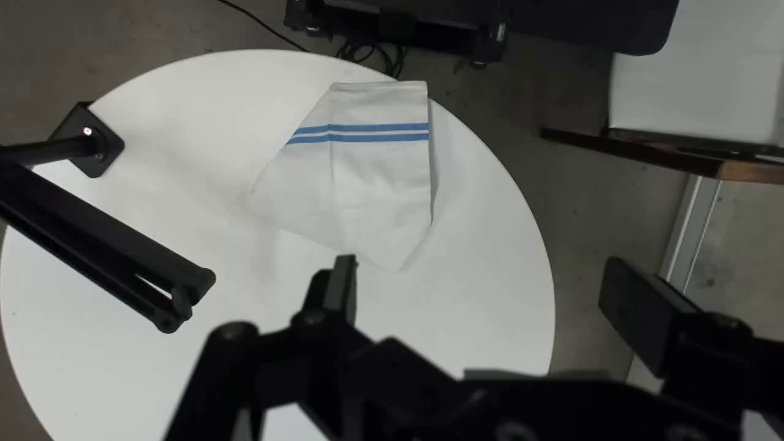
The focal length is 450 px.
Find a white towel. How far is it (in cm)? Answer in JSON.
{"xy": [341, 188], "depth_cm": 62.9}
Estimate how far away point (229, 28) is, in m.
1.325
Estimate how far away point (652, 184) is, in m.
1.396
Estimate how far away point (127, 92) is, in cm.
66.3
